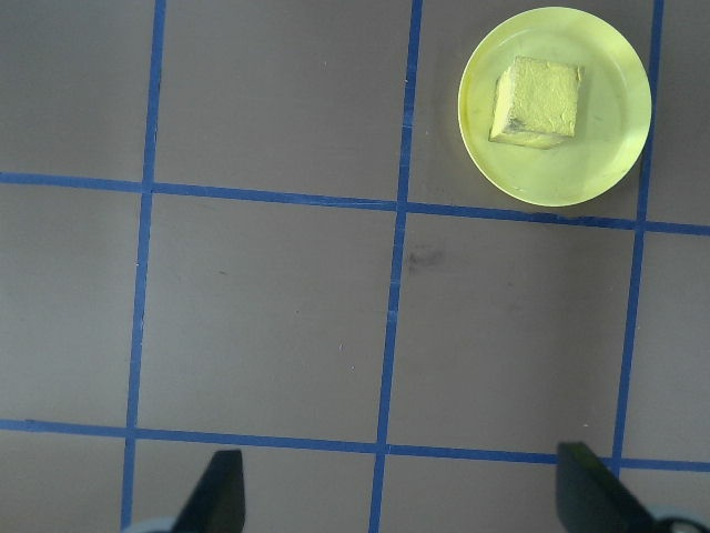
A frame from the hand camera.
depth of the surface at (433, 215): 50 centimeters
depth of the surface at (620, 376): 51 centimeters
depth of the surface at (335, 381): 50 centimeters
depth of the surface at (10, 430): 49 centimeters
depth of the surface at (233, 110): 48 centimeters
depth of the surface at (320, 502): 51 centimeters
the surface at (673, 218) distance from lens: 50 centimeters
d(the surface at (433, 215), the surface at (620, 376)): 25 centimeters
